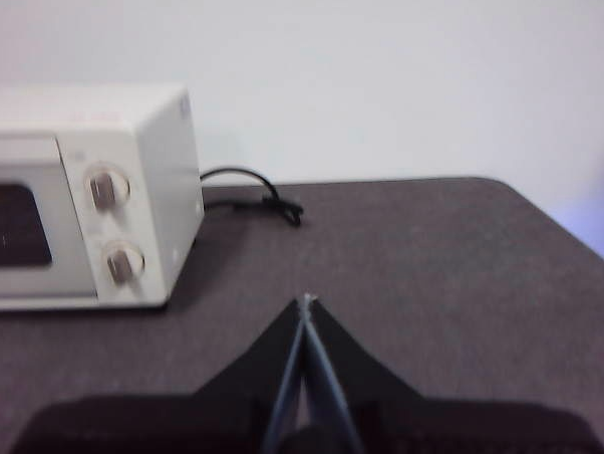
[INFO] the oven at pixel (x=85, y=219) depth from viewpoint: 15.9 in
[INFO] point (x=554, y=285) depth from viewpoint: 20.7 in
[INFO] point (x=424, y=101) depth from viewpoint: 30.7 in
